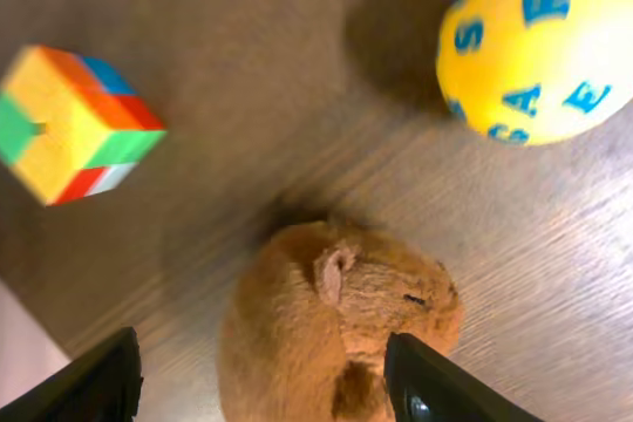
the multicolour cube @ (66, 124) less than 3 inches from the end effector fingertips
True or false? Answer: False.
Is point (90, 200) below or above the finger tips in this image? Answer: Above.
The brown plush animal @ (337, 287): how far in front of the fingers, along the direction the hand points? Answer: 1.6 inches.
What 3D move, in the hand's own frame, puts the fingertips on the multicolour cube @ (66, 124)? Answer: 3.4 inches left; 1.4 inches up; 3.6 inches forward.
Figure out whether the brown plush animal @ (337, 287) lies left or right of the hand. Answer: Right.
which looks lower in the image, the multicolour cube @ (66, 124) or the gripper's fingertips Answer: The gripper's fingertips.
